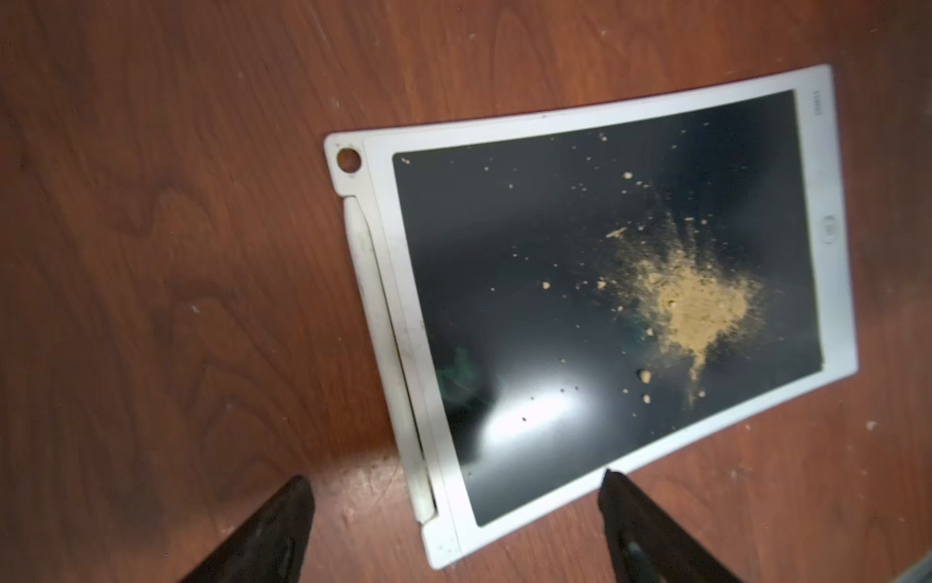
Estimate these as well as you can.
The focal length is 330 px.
Relative to the gripper's current aim, how far over and up or down is the white stylus at pixel (x=384, y=353)? Tell me briefly. Roughly 2.8 cm left and 1.5 cm up.
Looking at this photo, what's the depth of the white stylus at pixel (x=384, y=353)? Tell me briefly. 12.4 cm.
